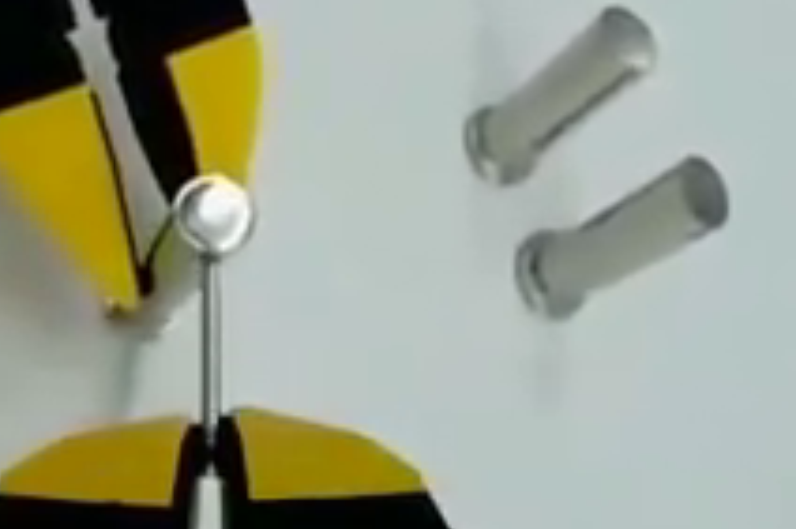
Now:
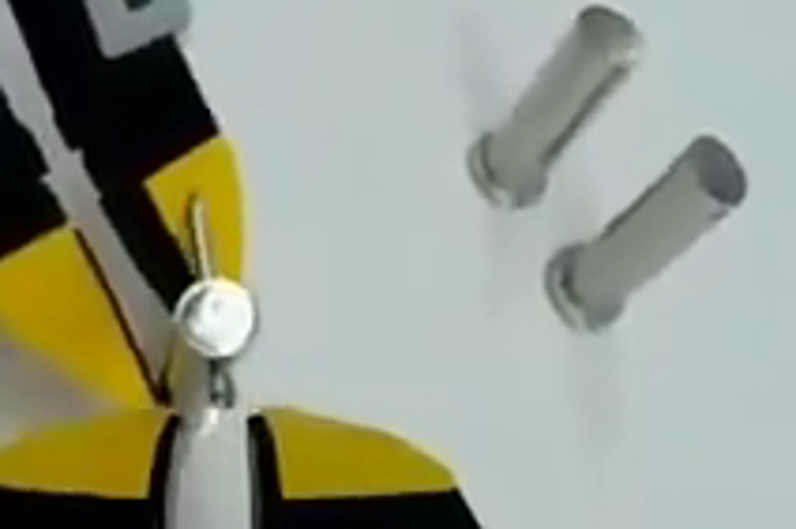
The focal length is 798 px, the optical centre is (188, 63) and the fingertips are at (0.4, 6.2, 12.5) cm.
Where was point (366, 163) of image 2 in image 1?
[369, 112]
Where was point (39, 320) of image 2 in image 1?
[39, 184]
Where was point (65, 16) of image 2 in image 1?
out of view
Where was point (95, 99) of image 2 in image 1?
out of view
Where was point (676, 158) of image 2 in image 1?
[665, 171]
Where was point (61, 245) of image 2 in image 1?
[76, 105]
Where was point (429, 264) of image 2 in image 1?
[412, 221]
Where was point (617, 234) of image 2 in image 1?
[593, 231]
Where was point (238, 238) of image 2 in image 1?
[248, 138]
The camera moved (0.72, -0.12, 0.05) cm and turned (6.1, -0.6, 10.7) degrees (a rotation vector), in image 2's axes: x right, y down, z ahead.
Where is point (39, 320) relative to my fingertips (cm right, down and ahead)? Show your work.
In image 1: (39, 184)
Lens distortion: too large to triangulate
Estimated depth ≈ 13.2 cm
Right of the camera ≈ -2.6 cm
Down from the camera ≈ 4.5 cm
From the fingertips = (right, down, depth) − fingertips = (-2.6, 4.5, 13.2) − (0.4, 6.2, 12.5) = (-3.0, -1.7, 0.7) cm
Would the fingertips close on that exact spot? maybe
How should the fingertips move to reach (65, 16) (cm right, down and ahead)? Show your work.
In image 1: out of view, so can't triangulate
Estimated depth ≈ 15.3 cm
Right of the camera = (x − centre x) × depth ÷ focal length = (65 − 188) × 15.3 ÷ 798 = -2.4 cm
Down from the camera = (y − centre y) × depth ÷ focal length = (16 − 63) × 15.3 ÷ 798 = -0.9 cm
From the fingertips = (right, down, depth) − fingertips = (-2.4, -0.9, 15.3) − (0.4, 6.2, 12.5) = (-2.8, -7.1, 2.8) cm
Would the fingertips close on that exact spot? no
